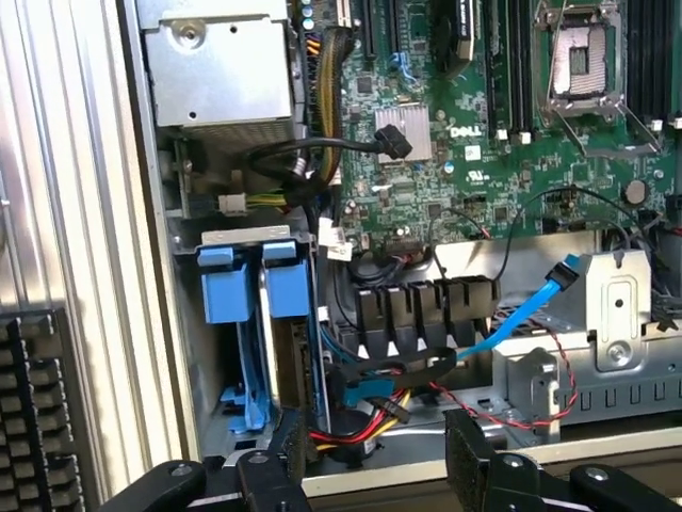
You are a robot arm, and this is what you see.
From where the picture was taken, point 663,172 is about 37.2 centimetres away.
Of the keyboard at 32,405 and point 257,324, the camera is closer to point 257,324.
From the viewpoint of this photo, point 353,277 is 35.4 centimetres away.
Looking through the camera, point 588,293 is about 29.2 centimetres away.
distance from point 353,277 to point 588,293 is roughly 17.5 centimetres
The depth of point 171,281 is 20.0 centimetres.
